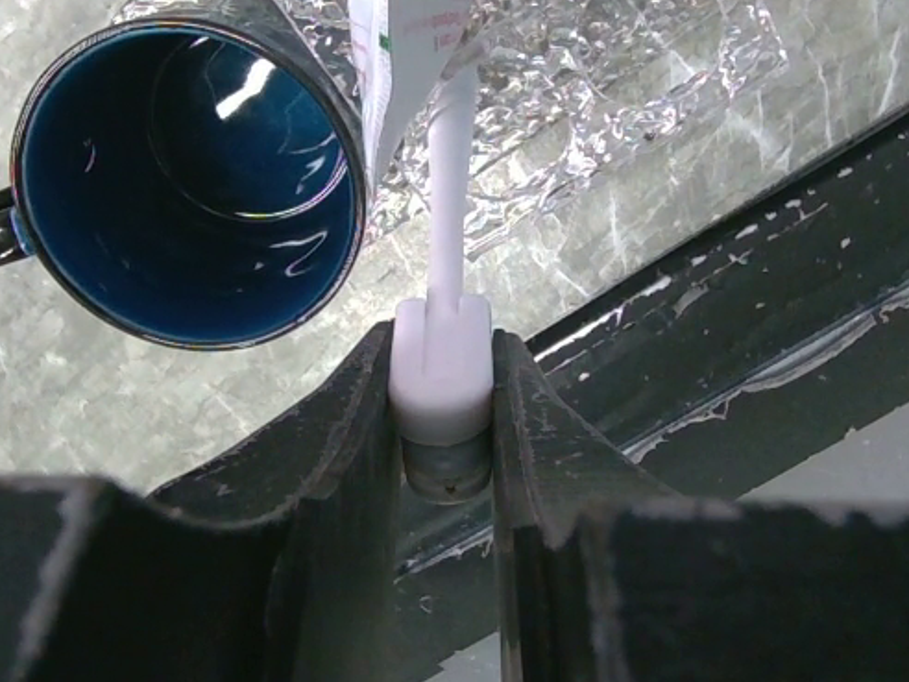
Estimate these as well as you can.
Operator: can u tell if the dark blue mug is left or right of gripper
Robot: Left, as far as I can tell.
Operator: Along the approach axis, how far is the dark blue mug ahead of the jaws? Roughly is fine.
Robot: Looks like 10 cm.
